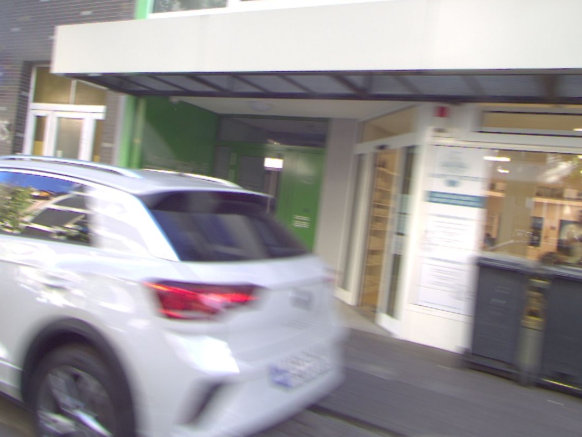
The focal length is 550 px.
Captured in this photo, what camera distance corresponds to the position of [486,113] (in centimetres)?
590

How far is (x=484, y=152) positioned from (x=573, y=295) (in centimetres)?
170

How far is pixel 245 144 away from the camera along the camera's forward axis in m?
10.8

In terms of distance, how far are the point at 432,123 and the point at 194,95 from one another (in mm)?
3197

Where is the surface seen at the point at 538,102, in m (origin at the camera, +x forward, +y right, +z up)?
(5.35, 2.37, 1.07)

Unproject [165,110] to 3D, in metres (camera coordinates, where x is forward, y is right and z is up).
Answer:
(8.46, -1.96, 1.62)

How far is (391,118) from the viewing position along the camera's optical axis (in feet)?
25.8

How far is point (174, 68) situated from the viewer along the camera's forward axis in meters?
5.97

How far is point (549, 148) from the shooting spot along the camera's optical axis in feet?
18.2

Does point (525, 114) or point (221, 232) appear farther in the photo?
point (525, 114)

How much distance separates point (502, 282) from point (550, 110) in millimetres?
1881

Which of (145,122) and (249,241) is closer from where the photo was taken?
(249,241)

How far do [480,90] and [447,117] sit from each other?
0.45 meters

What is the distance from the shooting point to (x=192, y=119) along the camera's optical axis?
9070 millimetres

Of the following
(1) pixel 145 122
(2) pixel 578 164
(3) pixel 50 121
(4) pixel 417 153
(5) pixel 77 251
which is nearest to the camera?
(5) pixel 77 251

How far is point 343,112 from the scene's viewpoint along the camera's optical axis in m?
7.90

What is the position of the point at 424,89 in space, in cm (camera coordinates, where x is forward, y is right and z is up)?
(595, 143, 134)

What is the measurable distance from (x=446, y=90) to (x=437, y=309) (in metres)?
2.25

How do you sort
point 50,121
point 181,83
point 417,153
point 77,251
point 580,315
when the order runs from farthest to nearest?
point 50,121
point 181,83
point 417,153
point 580,315
point 77,251

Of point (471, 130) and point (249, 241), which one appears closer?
point (249, 241)

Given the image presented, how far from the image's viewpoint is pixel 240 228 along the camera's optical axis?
302 cm

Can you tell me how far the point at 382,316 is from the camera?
6.70m

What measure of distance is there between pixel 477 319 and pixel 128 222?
3616 millimetres
